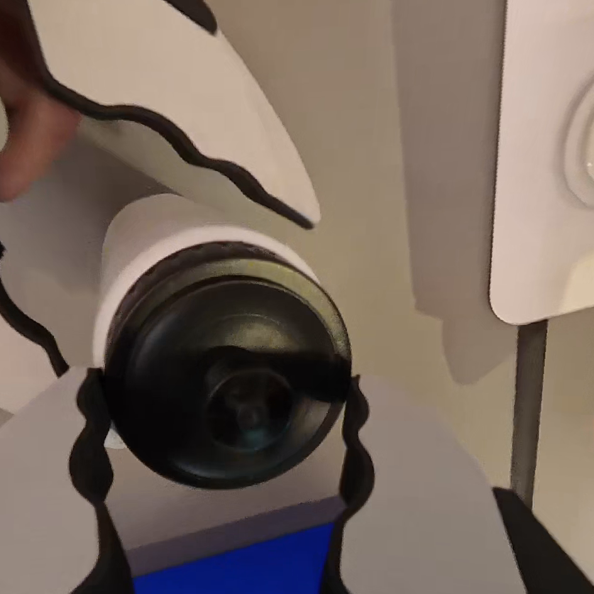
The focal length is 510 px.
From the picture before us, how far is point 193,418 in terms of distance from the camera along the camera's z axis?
11.8cm

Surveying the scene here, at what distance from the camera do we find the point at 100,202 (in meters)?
0.296

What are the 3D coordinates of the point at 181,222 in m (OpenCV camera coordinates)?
(-0.035, -0.020, 0.152)

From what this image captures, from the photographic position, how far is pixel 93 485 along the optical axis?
3.45 inches

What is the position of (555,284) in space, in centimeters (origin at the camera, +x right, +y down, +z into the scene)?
(18.0, -0.1, 40.3)

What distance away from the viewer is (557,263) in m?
0.399

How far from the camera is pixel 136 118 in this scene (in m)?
0.135

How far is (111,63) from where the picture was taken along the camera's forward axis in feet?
0.412

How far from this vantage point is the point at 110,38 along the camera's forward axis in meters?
0.125

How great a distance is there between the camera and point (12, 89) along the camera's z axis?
147 mm

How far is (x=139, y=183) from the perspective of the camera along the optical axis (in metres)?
0.300
